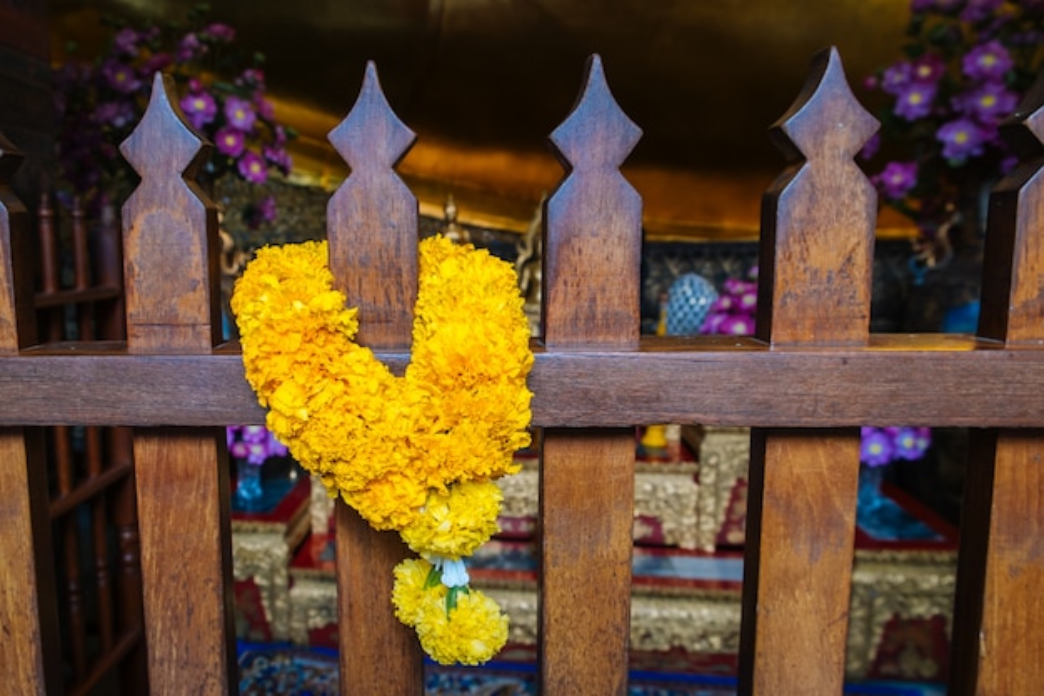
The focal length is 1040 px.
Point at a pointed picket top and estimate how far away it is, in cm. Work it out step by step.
Location: (818, 219)
Opposite edges: (811, 342), (831, 49)
Apparent span = √((831 − 811)² + (342 − 49)²) = 294 px
Real span ≈ 21.4 cm
Distance from the camera = focal length × real span / apparent span = 1040 × 21.4 / 294 = 75.7 cm
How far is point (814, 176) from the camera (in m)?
0.753
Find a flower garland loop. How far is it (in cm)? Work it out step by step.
Location: (402, 419)
Opposite edges: (322, 242), (499, 650)
Apparent span = √((499 − 322)² + (650 − 242)²) = 445 px
Real span ≈ 31.4 cm
Distance from the camera = focal length × real span / apparent span = 1040 × 31.4 / 445 = 73.4 cm
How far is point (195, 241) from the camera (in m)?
0.766
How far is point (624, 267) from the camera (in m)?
0.768
